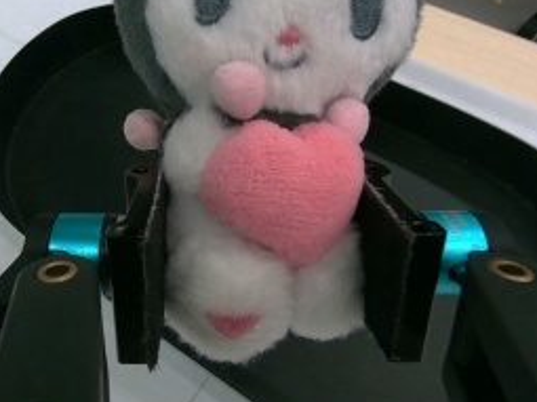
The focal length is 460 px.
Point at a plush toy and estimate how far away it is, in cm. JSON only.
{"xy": [266, 9], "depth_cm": 7.5}
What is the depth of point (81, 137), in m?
0.24
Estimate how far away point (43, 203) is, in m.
0.23
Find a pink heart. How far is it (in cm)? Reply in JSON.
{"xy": [283, 182], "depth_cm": 7.7}
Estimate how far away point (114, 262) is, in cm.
7.5
